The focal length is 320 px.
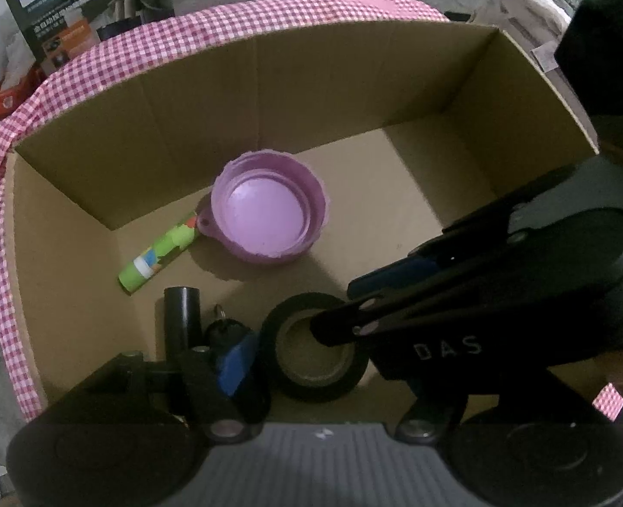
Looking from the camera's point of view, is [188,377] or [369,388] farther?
[369,388]

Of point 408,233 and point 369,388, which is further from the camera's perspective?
point 408,233

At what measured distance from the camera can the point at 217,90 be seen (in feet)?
0.474

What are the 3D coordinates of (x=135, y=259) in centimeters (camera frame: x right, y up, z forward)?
(-11.1, -0.3, 18.3)

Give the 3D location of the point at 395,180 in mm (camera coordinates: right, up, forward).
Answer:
(64, 57, 240)

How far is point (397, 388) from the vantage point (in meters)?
0.193

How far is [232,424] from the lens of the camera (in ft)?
0.200

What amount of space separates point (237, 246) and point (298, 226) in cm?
4.6

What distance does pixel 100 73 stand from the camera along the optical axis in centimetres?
21.1

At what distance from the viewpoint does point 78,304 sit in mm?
119

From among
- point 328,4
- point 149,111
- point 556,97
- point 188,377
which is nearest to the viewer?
point 188,377

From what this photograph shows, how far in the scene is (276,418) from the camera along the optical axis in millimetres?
176

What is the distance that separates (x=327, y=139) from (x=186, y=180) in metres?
0.108

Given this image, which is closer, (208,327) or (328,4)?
(208,327)

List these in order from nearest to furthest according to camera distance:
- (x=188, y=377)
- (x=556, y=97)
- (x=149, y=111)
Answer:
(x=188, y=377)
(x=149, y=111)
(x=556, y=97)

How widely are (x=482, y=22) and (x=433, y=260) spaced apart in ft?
2.269

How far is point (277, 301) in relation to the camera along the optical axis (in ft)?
0.660

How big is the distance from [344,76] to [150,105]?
4.46 inches

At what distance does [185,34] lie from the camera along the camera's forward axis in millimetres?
235

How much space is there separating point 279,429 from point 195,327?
130 mm

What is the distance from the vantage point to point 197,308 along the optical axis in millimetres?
178

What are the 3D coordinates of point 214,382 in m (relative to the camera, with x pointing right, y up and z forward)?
(-0.027, -0.036, 0.082)
